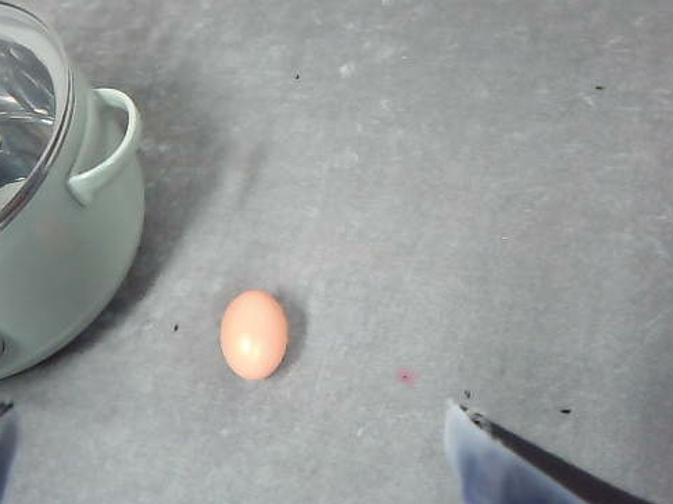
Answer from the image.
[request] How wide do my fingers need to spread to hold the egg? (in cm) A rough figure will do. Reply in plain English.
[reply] Width-wise, the egg comes in at 4 cm.
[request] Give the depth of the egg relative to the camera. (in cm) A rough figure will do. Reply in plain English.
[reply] The egg sits 38 cm from the camera.
